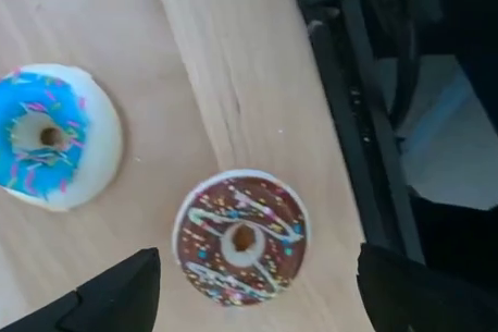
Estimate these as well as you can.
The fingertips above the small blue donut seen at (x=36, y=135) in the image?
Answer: no
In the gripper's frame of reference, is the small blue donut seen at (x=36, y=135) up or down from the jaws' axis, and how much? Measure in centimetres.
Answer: up by 3.2 centimetres
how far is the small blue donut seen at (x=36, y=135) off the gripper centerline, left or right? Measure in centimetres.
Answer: left by 7.6 centimetres
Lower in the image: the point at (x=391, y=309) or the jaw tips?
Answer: the point at (x=391, y=309)
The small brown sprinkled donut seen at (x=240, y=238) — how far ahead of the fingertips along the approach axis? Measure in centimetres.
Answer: ~1.0 centimetres
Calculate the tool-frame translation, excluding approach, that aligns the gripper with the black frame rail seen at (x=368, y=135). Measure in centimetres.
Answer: right by 4.3 centimetres, up by 3.1 centimetres
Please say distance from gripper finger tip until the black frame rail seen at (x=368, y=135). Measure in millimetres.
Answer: ~63 millimetres
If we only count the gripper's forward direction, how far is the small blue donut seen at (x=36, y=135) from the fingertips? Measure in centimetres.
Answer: ~2.6 centimetres
